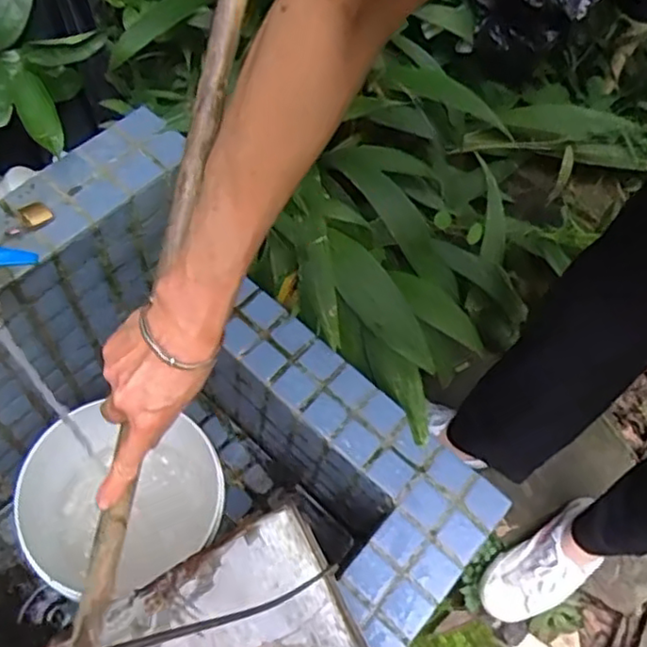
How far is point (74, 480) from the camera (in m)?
0.881
